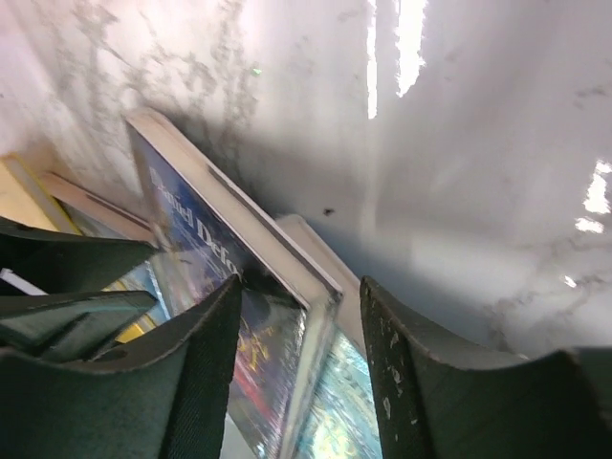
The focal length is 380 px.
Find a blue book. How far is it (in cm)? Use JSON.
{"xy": [213, 234], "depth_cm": 15.8}
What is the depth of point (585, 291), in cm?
13.4
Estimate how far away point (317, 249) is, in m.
0.180
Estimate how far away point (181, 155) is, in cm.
16.9
